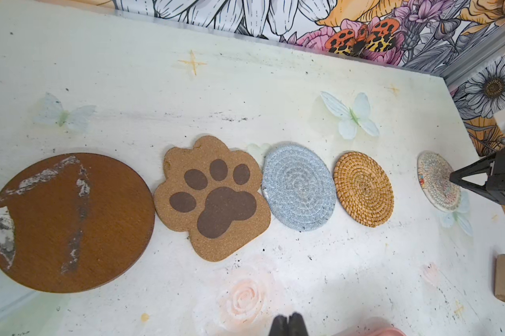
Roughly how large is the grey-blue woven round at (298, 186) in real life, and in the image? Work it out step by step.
Actual size ≈ 10.8 cm
Endpoints: (278, 146), (318, 227)
Apparent size = √((318 − 278)² + (227 − 146)²) = 90 px
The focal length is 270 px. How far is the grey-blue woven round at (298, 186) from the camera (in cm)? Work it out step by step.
Depth = focal length × actual size / apparent size = 270 × 10.8 / 90 = 32.4 cm
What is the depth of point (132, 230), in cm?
23.2
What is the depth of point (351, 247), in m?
0.34
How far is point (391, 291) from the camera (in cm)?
34.8
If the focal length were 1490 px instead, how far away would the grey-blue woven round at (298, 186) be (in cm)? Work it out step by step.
Depth = focal length × actual size / apparent size = 1490 × 10.8 / 90 = 178.8 cm
